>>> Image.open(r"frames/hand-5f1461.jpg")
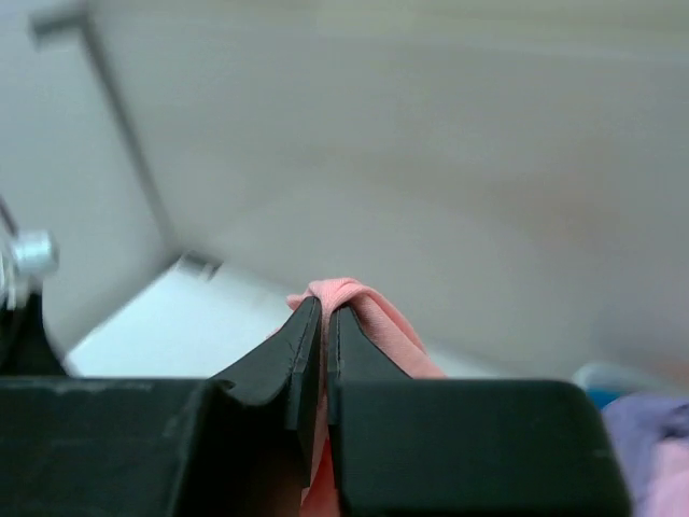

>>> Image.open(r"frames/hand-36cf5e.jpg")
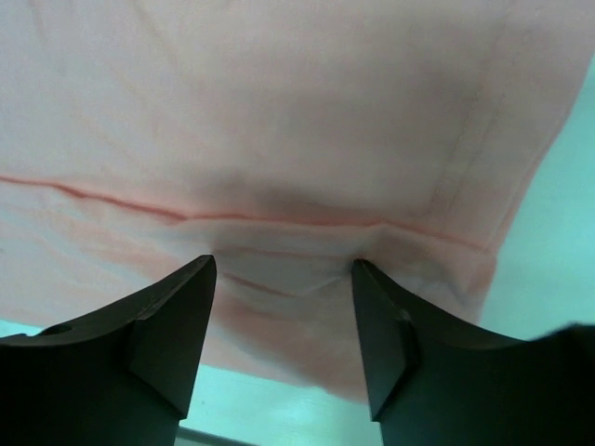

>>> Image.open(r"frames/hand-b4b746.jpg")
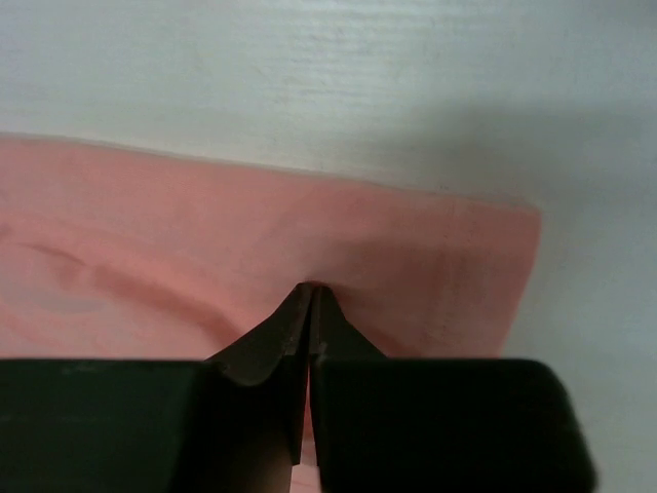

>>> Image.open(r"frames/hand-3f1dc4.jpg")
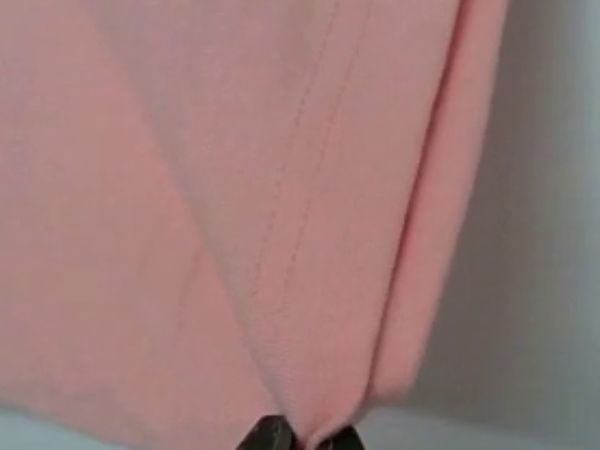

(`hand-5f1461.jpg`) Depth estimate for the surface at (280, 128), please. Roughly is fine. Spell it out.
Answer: sixty-two centimetres
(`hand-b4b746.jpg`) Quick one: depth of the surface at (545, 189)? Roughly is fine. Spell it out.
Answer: twelve centimetres
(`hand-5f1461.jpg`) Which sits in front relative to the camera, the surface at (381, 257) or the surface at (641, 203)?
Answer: the surface at (641, 203)
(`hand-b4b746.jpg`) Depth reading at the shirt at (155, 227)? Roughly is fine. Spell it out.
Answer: fifteen centimetres
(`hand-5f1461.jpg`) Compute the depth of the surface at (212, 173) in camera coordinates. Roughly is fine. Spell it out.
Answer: seventy-eight centimetres
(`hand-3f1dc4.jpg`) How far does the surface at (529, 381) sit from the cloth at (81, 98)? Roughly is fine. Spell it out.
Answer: eighteen centimetres
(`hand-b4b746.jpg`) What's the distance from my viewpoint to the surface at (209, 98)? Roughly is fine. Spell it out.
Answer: thirteen centimetres
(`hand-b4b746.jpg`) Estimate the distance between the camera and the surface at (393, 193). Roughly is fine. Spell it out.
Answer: thirteen centimetres
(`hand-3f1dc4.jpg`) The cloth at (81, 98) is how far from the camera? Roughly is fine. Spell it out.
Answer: thirty centimetres
